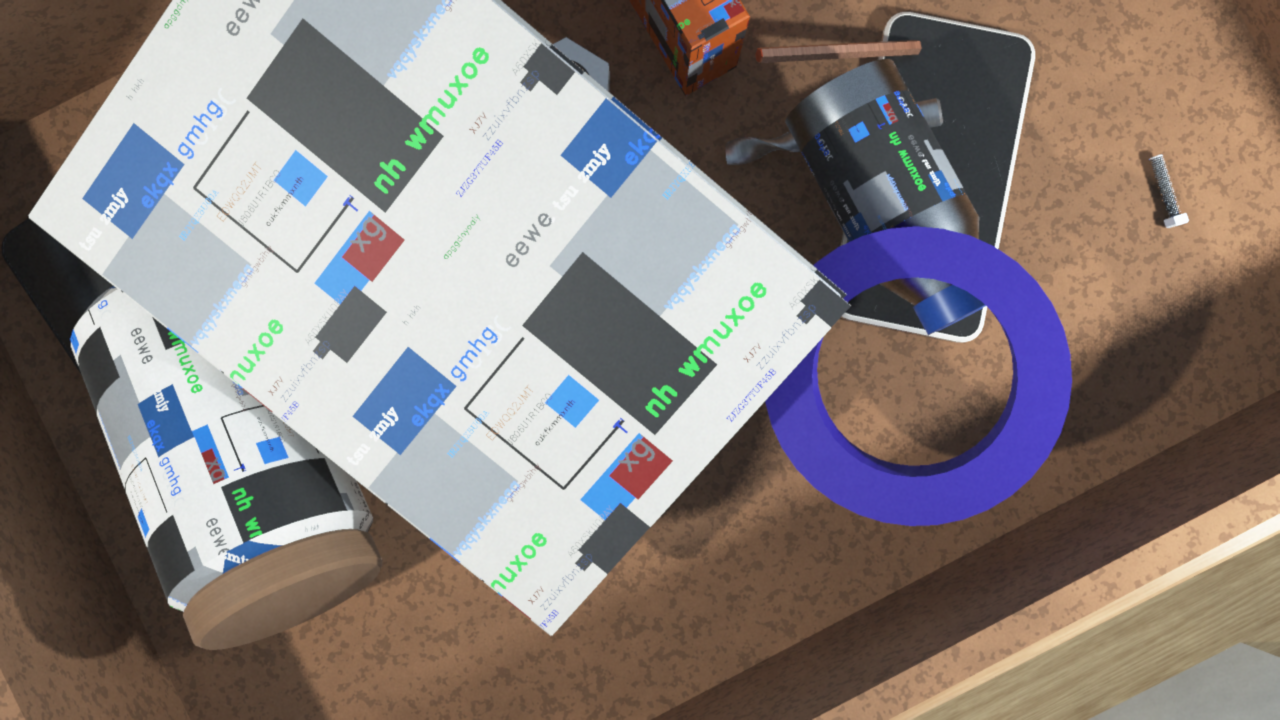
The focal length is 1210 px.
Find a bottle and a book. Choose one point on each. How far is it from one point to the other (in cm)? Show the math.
Bottle: at (885, 174), depth ≈ 47.8 cm
Book: at (442, 268), depth ≈ 43.2 cm
Gap across the image ≈ 17.3 cm
Depth gap = 47.8 − 43.2 = 4.6 cm
Straight-line distance = √(gap across the image² + depth gap²) = √(17.3² + 4.6²) = 17.9 cm
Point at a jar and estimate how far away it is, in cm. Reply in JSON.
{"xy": [220, 484], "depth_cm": 44.1}
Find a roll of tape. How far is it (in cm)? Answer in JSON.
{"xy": [1006, 442], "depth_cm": 45.1}
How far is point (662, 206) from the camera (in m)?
0.419
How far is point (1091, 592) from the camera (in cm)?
43.0
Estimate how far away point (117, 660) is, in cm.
51.0
